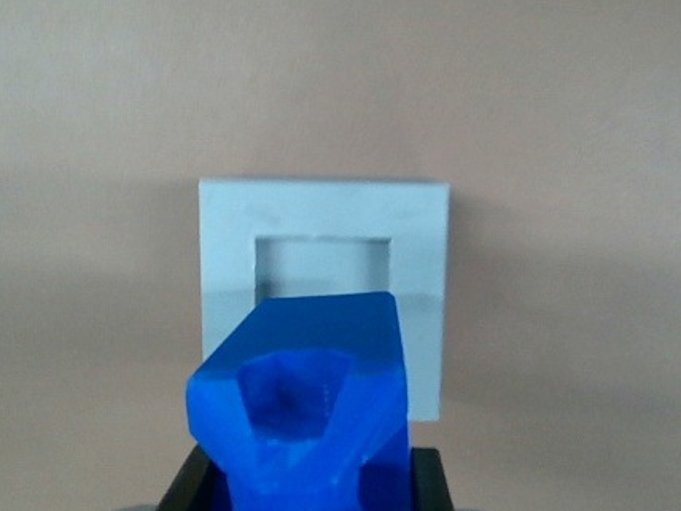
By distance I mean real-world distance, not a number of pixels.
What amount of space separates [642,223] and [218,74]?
0.722 feet

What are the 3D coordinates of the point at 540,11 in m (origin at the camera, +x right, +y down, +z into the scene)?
(0.095, -0.116, 0.286)

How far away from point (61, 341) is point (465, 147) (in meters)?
0.226

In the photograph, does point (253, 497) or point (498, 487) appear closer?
point (253, 497)

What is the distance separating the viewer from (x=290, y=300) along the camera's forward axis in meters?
0.207

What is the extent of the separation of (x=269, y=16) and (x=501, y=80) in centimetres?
11.5

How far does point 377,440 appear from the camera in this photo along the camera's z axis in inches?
4.87

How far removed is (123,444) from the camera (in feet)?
1.067

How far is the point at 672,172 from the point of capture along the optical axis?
29.5 centimetres

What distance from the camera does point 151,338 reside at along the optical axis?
12.44 inches

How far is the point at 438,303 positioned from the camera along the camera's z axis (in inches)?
8.94

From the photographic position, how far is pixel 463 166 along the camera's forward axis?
0.298 meters

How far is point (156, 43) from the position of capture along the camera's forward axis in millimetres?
294

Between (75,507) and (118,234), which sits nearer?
(118,234)

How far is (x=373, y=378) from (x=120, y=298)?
22.1 cm

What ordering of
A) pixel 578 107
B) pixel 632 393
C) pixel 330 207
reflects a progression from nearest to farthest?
pixel 330 207
pixel 578 107
pixel 632 393

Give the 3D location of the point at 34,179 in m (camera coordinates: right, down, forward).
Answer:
(-0.150, -0.038, 0.306)

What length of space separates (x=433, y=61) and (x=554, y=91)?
60 millimetres

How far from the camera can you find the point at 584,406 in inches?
12.37

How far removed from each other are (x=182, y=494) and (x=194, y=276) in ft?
0.639

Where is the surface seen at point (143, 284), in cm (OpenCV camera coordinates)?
(-9.8, 1.4, 31.2)

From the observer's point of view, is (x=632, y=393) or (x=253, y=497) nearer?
(x=253, y=497)

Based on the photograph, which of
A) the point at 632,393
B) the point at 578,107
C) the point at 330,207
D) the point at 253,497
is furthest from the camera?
the point at 632,393
